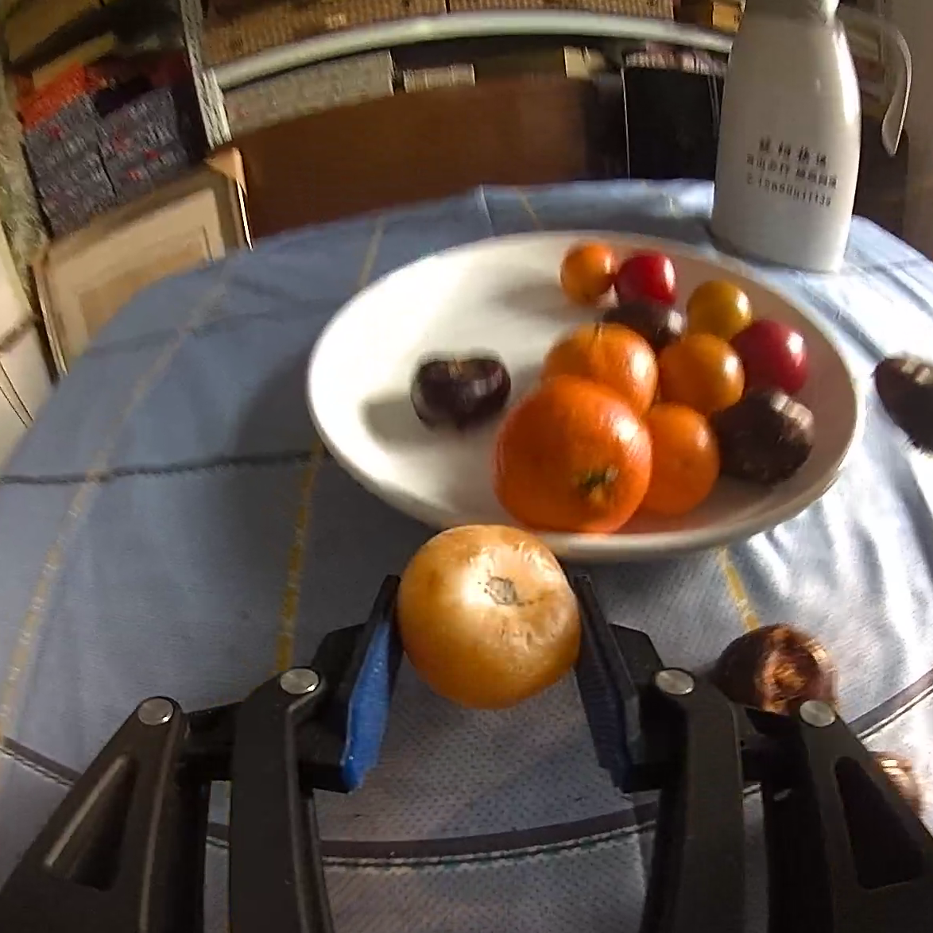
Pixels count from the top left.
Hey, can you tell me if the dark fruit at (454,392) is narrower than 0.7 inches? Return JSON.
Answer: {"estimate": false}
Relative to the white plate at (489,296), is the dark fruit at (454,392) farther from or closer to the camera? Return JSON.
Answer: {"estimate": "closer"}
